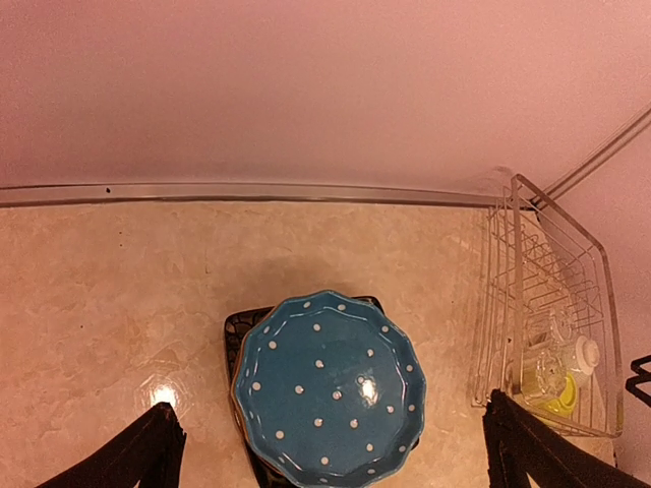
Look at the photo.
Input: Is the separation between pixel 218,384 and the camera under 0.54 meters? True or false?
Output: true
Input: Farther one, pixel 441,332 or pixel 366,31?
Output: Pixel 441,332 is further.
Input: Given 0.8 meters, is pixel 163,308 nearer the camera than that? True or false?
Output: true
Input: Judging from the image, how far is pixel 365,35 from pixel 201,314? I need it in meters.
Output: Straight line: 0.332 meters.
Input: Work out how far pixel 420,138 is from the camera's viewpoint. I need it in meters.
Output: The camera is 0.480 meters from pixel 420,138.
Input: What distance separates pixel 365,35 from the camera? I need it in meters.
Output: About 0.309 meters from the camera.
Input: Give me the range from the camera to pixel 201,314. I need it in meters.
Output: Roughly 0.363 meters from the viewpoint.
